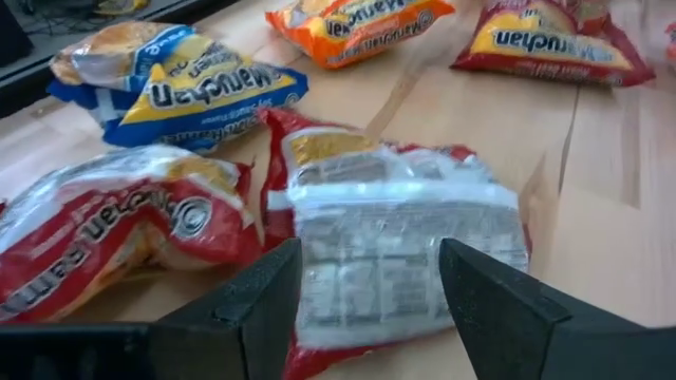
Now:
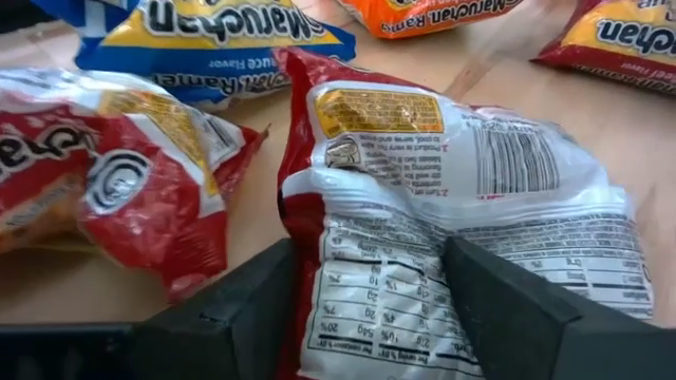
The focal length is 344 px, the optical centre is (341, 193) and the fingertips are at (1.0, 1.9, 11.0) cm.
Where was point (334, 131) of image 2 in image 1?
[302, 163]
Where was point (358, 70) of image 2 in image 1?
[314, 120]
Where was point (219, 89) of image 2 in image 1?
[210, 138]
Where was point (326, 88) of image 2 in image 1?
[295, 137]
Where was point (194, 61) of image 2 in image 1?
[190, 122]
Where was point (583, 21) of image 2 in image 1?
[483, 32]
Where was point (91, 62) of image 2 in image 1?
[116, 138]
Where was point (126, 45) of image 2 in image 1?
[139, 121]
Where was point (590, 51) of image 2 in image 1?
[491, 55]
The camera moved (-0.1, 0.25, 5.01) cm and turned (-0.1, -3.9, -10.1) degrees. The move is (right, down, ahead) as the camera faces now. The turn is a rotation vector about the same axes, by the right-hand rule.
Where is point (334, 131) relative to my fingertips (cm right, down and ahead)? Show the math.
In image 1: (302, 163)
Lens distortion: small
Corrected for the turn = (302, 163) rotated by (0.1, 3.9, 10.1) degrees = (331, 158)
Shift in y = 158 - 131 = 27 px
Pixels from centre = 158 - 193 = -35 px
Depth = (focal length * move down - pixels from centre * move ahead) / shift = (344 * 0.25 - (-35) * 5.01) / 27 = (86 - (-175.35)) / 27 = 261.35 / 27 = 9.7 cm
Right of the camera = (x - centre x) * depth / focal length = (334 - 341) * 9.7 / 344 = -0.2 cm
Down from the camera = (y - centre y) * depth / focal length = (131 - 193) * 9.7 / 344 = -1.7 cm
Offset = (right, down, depth) - fingertips = (-0.2, -1.7, 9.7) - (1.0, 1.9, 11.0) = (-1.2, -3.6, -1.3) cm
Between the fingers? no
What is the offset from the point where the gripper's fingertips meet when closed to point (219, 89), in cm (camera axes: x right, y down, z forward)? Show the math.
In image 1: (210, 138)
Lens distortion: small
Corrected for the turn = (210, 138) rotated by (0.1, 3.9, 10.1) degrees = (247, 119)
Shift in y = 119 - 89 = 30 px
Pixels from centre = 119 - 193 = -74 px
Depth = (focal length * move down - pixels from centre * move ahead) / shift = (344 * 0.25 - (-74) * 5.01) / 30 = (86 - (-370.74)) / 30 = 456.74 / 30 = 15.2 cm
Right of the camera = (x - centre x) * depth / focal length = (219 - 341) * 15.2 / 344 = -5.4 cm
Down from the camera = (y - centre y) * depth / focal length = (89 - 193) * 15.2 / 344 = -4.6 cm
Offset = (right, down, depth) - fingertips = (-5.4, -4.6, 15.2) - (1.0, 1.9, 11.0) = (-6.4, -6.5, 4.2) cm
Between the fingers? no
